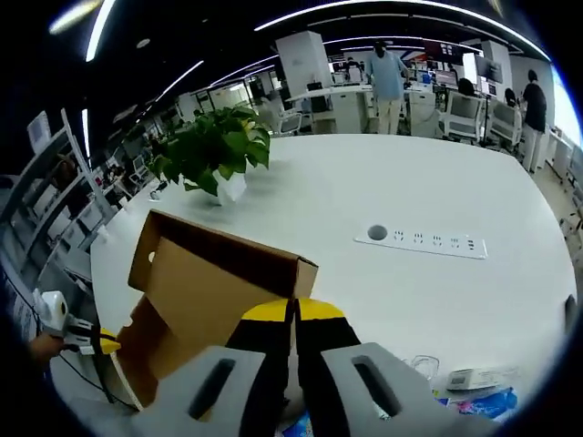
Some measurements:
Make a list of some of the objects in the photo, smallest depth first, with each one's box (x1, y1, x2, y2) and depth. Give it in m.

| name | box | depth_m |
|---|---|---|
| white power strip | [354, 225, 487, 259] | 0.302 |
| green potted plant | [149, 107, 270, 204] | 0.452 |
| white desk | [288, 85, 373, 134] | 2.435 |
| white office chair | [348, 66, 363, 83] | 3.687 |
| white office chair | [133, 155, 148, 178] | 3.763 |

